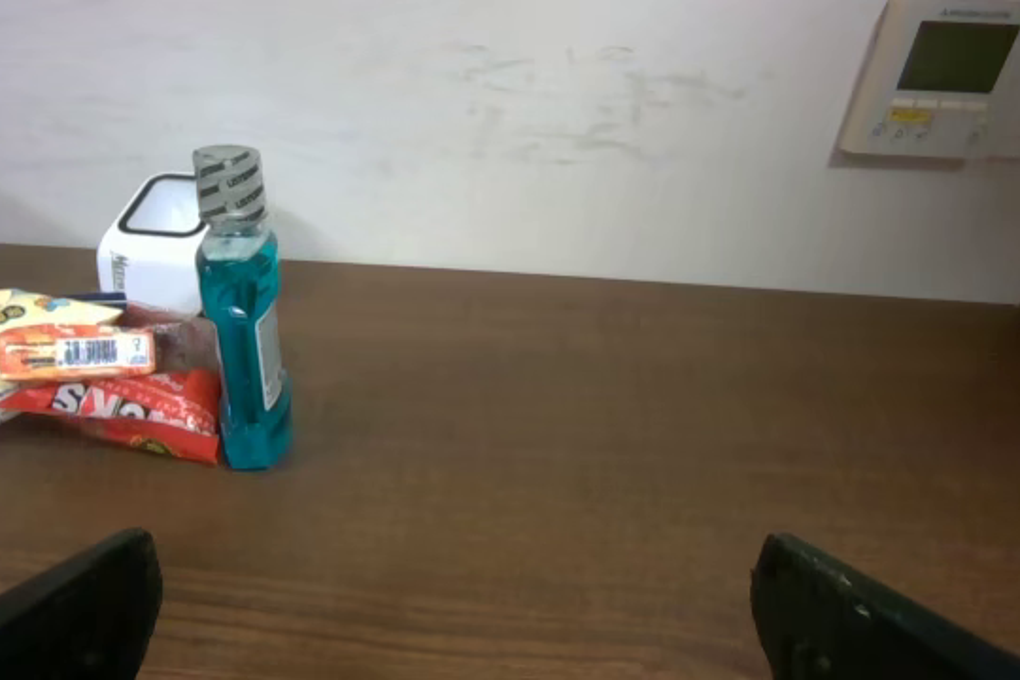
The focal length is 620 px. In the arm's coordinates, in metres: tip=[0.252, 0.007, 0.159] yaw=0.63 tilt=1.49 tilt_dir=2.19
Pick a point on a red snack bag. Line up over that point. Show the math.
Red snack bag: pixel (150, 412)
Spot straight below the gripper: below the image
Offset right in the image ≈ -0.168 m
Offset up in the image ≈ 0.216 m
Image right, in the arm's axes = (cos(yaw), sin(yaw)) = (cos(0.63), sin(0.63)) = (0.808, 0.589)
Image up, in the arm's axes = (-sin(yaw), cos(yaw)) = (-0.589, 0.808)
Move = offset right × image right + offset up × image up = -0.168 × (0.808, 0.589) + 0.216 × (-0.589, 0.808) = (-0.263, 0.076) m
New position = tip + move = (0.252, 0.007) + (-0.263, 0.076) = (-0.011, 0.083) m
Length of the move = √((-0.263)² + 0.076²) = 0.274 m
Lined up before the move (within 0.02 m)? 0.274 ≥ 0.02, so no
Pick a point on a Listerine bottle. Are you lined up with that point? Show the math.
Listerine bottle: pixel (238, 252)
Spot straight below the gripper: below the image
Offset right in the image ≈ -0.104 m
Offset up in the image ≈ 0.216 m
Image right, in the arm's axes = (cos(yaw), sin(yaw)) = (cos(0.63), sin(0.63)) = (0.808, 0.589)
Image up, in the arm's axes = (-sin(yaw), cos(yaw)) = (-0.589, 0.808)
Move = offset right × image right + offset up × image up = -0.104 × (0.808, 0.589) + 0.216 × (-0.589, 0.808) = (-0.211, 0.113) m
New position = tip + move = (0.252, 0.007) + (-0.211, 0.113) = (0.041, 0.120) m
Length of the move = √((-0.211)² + 0.113²) = 0.239 m
Lined up (within 0.02 m)? 0.239 ≥ 0.02, so no
